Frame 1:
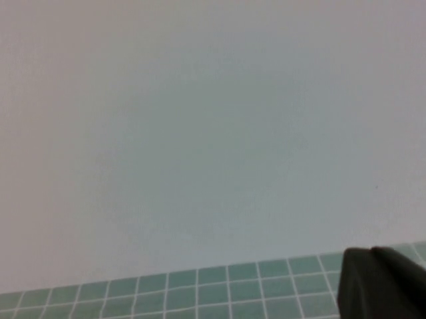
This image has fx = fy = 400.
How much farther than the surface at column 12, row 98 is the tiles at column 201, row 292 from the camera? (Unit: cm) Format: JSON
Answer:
{"estimate_cm": 8.2}
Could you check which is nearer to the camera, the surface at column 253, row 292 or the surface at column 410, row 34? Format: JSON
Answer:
{"estimate": "surface at column 410, row 34"}
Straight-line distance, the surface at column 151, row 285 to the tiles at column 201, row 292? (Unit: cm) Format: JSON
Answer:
{"estimate_cm": 8.2}
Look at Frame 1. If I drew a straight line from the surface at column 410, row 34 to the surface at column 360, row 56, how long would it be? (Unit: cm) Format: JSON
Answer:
{"estimate_cm": 5.7}
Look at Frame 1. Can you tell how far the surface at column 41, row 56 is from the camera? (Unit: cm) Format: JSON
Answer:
{"estimate_cm": 48.1}
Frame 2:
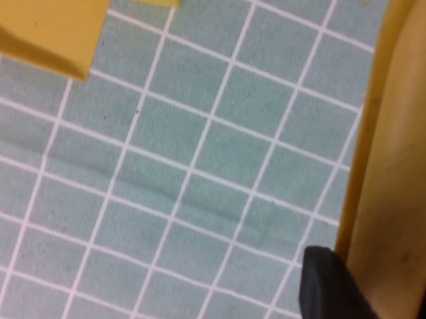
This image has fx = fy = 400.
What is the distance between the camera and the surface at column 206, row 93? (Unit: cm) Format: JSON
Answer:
{"estimate_cm": 27.1}
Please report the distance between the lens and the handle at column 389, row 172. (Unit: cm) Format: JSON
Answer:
{"estimate_cm": 8.9}
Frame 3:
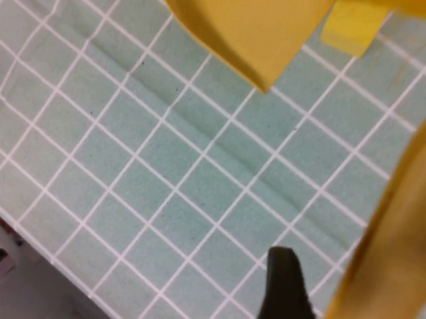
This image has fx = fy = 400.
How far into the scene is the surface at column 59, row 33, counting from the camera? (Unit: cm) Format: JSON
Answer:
{"estimate_cm": 36.3}
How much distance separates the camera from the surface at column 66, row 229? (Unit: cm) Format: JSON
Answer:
{"estimate_cm": 37.1}
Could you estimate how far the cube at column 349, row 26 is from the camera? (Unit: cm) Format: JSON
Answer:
{"estimate_cm": 28.3}
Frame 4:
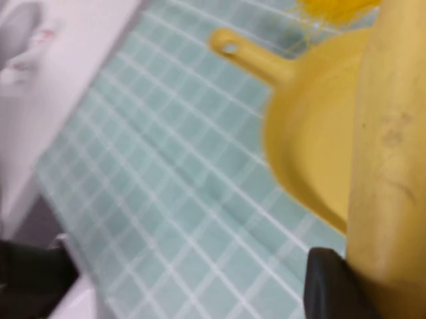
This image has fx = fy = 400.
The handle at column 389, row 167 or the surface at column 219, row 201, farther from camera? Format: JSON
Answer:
{"estimate": "surface at column 219, row 201"}
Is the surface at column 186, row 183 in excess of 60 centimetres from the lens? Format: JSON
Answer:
{"estimate": false}
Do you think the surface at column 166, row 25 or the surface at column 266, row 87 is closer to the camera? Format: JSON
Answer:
{"estimate": "surface at column 266, row 87"}
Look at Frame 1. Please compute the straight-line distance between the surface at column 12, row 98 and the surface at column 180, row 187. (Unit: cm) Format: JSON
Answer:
{"estimate_cm": 24.1}
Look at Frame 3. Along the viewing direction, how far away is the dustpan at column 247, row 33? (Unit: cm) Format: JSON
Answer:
{"estimate_cm": 33.1}
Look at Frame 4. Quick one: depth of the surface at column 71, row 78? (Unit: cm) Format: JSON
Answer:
{"estimate_cm": 72.7}
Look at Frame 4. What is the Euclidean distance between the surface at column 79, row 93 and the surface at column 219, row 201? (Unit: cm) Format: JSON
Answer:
{"estimate_cm": 38.0}
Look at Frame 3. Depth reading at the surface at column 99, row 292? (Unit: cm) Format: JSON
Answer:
{"estimate_cm": 36.7}
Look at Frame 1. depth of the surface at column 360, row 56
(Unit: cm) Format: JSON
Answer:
{"estimate_cm": 47.5}
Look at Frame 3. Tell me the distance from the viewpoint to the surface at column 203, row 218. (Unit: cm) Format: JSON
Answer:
{"estimate_cm": 34.7}
